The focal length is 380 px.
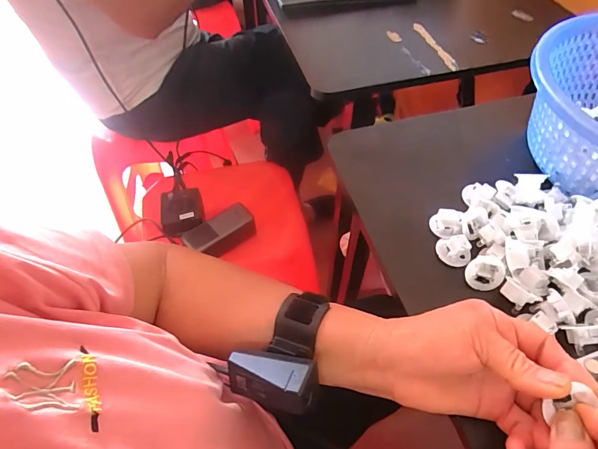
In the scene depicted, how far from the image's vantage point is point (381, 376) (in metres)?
0.274

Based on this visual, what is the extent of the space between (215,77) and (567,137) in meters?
0.747

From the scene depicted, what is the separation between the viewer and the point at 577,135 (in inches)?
13.92

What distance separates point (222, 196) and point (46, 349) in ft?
2.070

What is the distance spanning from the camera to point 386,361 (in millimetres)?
269

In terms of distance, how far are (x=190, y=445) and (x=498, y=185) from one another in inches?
14.40

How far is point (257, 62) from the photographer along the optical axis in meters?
0.895

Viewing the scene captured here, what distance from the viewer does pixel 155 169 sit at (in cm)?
139.7

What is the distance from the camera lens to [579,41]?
1.481 feet

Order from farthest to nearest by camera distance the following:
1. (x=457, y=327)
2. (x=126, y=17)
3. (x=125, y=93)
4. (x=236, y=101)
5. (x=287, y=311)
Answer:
1. (x=236, y=101)
2. (x=125, y=93)
3. (x=126, y=17)
4. (x=287, y=311)
5. (x=457, y=327)

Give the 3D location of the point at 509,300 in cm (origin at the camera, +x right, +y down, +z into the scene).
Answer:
(18.4, 6.7, 33.5)

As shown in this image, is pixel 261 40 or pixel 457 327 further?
pixel 261 40

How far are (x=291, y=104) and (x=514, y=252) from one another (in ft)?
2.459

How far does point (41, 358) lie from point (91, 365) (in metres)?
0.023

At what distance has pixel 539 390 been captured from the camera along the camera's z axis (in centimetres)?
23.5

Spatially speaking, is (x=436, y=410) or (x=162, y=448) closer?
(x=162, y=448)

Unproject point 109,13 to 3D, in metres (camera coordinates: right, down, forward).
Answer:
(-0.314, -0.350, 0.634)

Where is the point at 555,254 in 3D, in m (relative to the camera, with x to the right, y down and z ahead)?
(0.226, 0.026, 0.338)

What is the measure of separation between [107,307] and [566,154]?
427 mm

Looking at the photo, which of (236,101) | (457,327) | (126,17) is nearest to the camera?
(457,327)

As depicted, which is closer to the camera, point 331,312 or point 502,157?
point 331,312

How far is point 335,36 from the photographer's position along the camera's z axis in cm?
72.6

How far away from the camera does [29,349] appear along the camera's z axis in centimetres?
18.7
